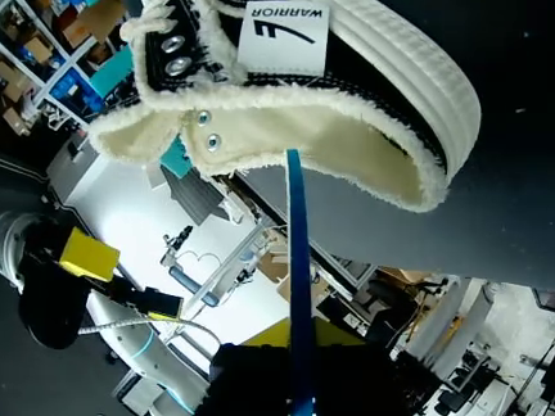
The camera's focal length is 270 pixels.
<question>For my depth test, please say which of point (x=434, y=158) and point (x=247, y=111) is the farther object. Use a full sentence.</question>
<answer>Checking point (x=434, y=158) against point (x=247, y=111), the farther from the camera turns out to be point (x=247, y=111).</answer>
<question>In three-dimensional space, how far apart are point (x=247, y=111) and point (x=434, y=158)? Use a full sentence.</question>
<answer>Point (x=434, y=158) lies at a distance from point (x=247, y=111) of about 11.3 centimetres.</answer>
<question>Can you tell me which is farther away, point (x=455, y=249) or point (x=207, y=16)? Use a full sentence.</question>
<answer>Ranking point (x=455, y=249) and point (x=207, y=16) by depth, the farther comes out as point (x=455, y=249).</answer>
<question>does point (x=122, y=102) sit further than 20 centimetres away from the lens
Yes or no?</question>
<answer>no</answer>
